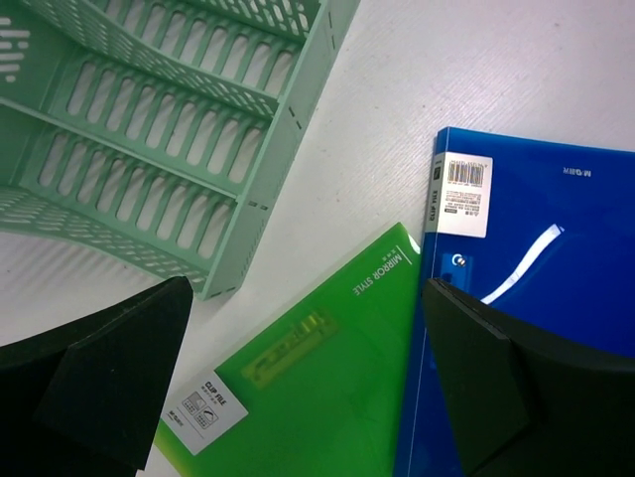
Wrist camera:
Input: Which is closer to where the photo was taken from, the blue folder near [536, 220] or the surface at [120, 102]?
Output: the blue folder near [536, 220]
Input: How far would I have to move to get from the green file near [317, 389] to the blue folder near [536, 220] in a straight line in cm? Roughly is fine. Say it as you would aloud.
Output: twenty-four centimetres
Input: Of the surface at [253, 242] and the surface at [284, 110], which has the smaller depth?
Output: the surface at [284, 110]
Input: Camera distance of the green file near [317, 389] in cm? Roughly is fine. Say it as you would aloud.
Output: thirty-six centimetres
